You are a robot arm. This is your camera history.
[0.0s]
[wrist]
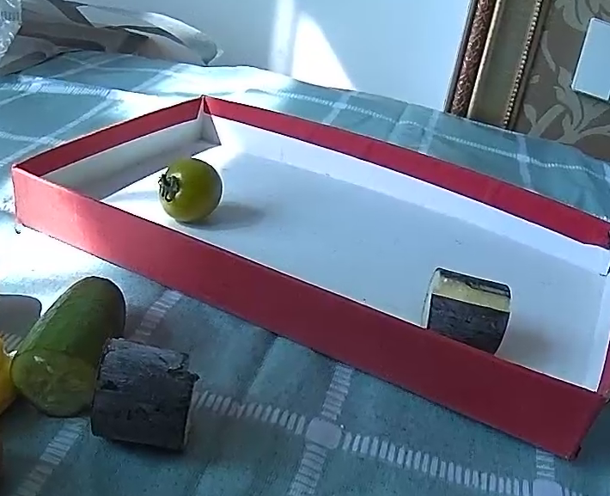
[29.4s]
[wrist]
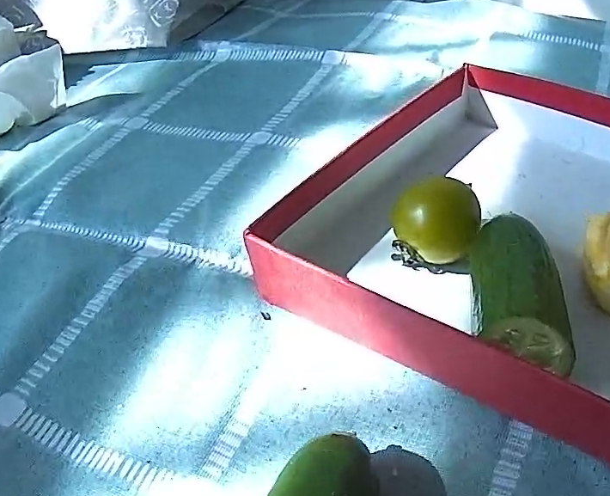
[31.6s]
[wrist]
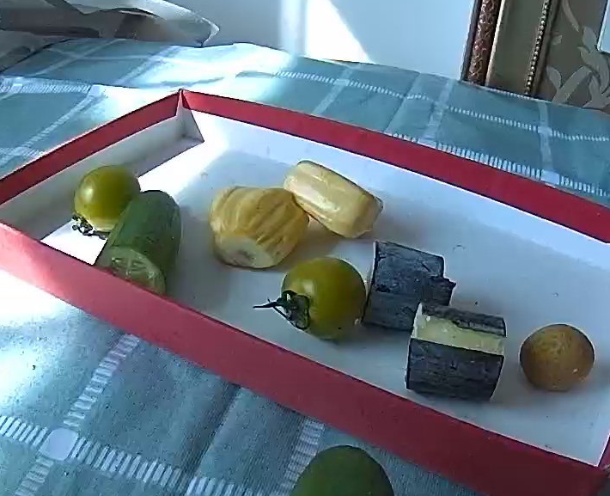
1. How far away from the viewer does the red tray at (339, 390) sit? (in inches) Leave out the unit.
8.5
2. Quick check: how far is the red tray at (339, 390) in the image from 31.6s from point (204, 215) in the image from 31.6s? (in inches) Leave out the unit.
6.6
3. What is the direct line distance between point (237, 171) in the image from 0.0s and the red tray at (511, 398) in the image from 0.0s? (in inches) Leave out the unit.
10.1
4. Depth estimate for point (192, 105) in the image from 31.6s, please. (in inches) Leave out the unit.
17.1
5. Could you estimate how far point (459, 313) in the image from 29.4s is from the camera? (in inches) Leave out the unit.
9.5
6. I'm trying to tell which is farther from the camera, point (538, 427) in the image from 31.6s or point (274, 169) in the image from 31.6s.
point (274, 169) in the image from 31.6s
